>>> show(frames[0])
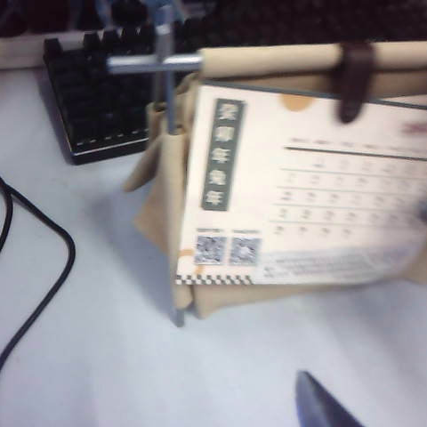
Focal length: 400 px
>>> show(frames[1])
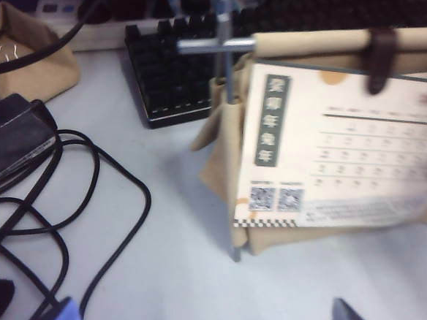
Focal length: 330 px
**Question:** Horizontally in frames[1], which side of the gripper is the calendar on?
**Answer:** Right

